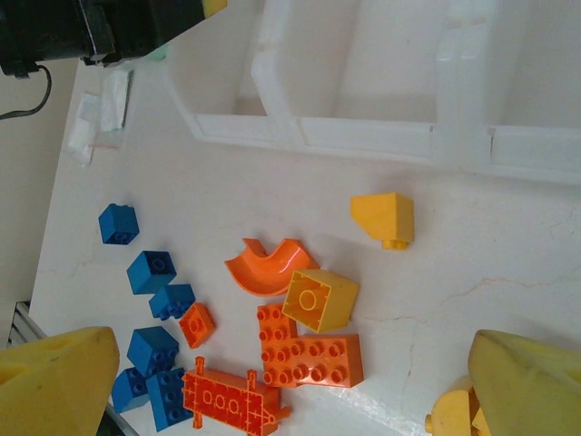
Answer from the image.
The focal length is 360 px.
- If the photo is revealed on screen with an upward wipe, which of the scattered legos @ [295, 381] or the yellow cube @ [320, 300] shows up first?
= the scattered legos
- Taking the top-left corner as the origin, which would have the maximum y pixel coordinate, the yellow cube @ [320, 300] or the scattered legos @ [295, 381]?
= the scattered legos
